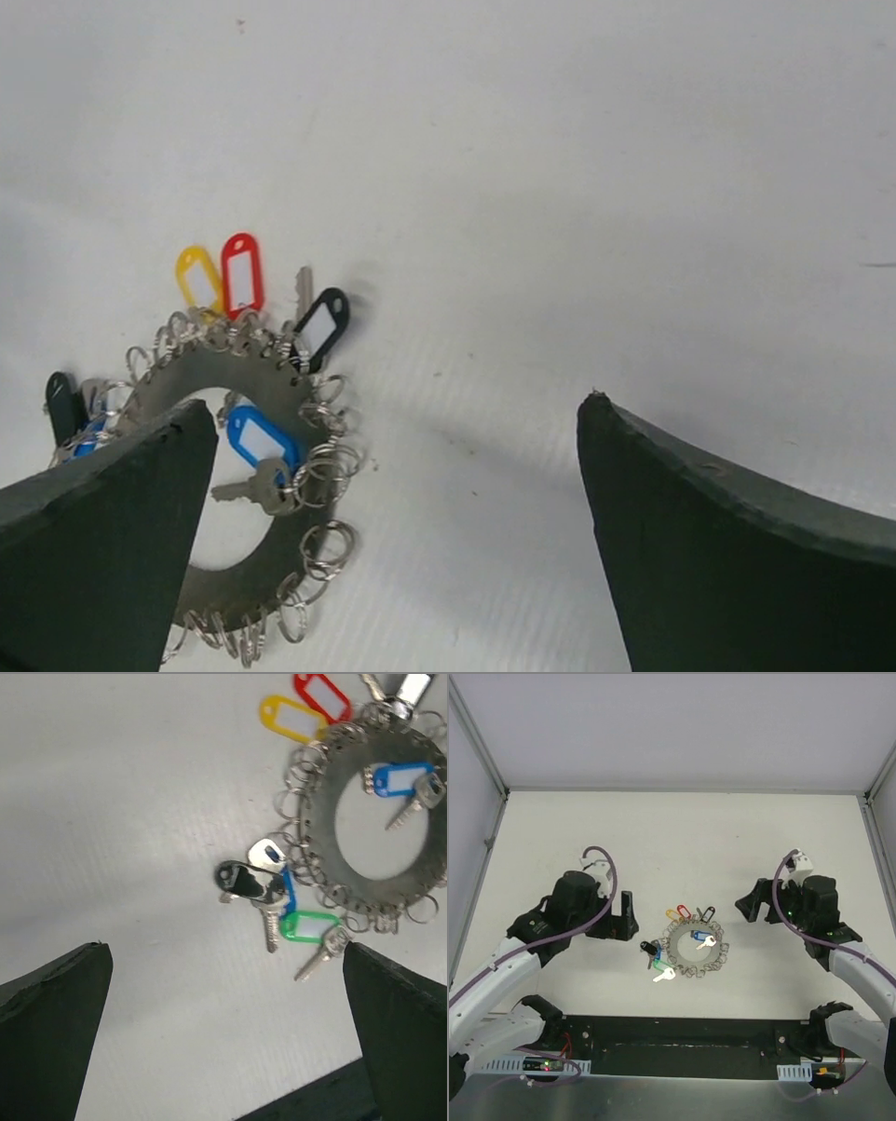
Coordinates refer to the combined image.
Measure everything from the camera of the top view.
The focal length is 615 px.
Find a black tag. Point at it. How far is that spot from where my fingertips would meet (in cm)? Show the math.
Where the fingertips would meet: at (394, 409), depth ~ 14.9 cm
Black tag: at (326, 325), depth ~ 27.9 cm
Ahead = object depth - fingertip depth = 27.9 - 14.9 = 13.0 cm
Right of the fingertips ~ -3.3 cm
Down from the fingertips ~ -2.3 cm
Distance = sqrt(ahead**2 + right**2 + down**2) = sqrt(13.0**2 + (-3.3)**2 + (-2.3)**2) = 13.6 cm
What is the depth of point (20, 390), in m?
0.368
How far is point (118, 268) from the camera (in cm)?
35.0
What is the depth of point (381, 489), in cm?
25.6
